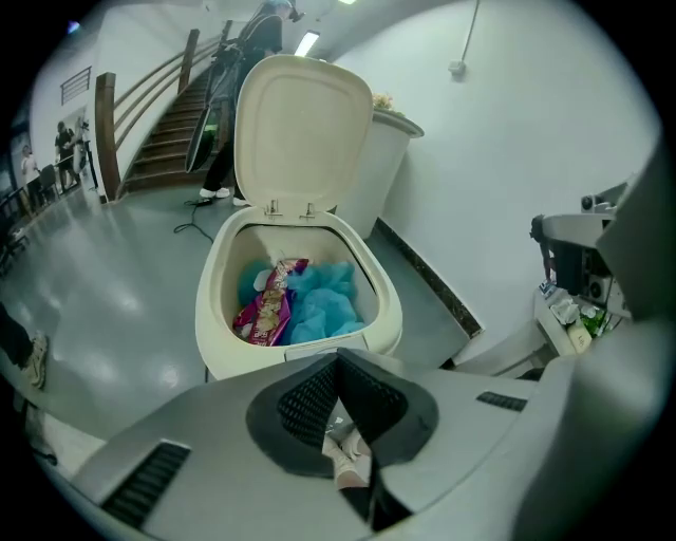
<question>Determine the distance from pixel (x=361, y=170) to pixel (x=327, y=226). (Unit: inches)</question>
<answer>~29.9 inches</answer>
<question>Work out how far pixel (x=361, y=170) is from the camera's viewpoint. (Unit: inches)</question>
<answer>~33.4 inches</answer>
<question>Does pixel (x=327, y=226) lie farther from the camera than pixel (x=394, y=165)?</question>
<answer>No</answer>
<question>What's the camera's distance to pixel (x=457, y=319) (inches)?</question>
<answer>~31.2 inches</answer>
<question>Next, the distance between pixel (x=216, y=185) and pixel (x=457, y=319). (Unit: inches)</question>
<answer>~78.2 inches</answer>
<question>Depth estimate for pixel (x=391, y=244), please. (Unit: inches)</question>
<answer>~49.5 inches</answer>
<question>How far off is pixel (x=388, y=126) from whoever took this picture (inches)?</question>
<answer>~25.5 inches</answer>
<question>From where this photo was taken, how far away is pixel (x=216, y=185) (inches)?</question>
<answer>~40.3 inches</answer>
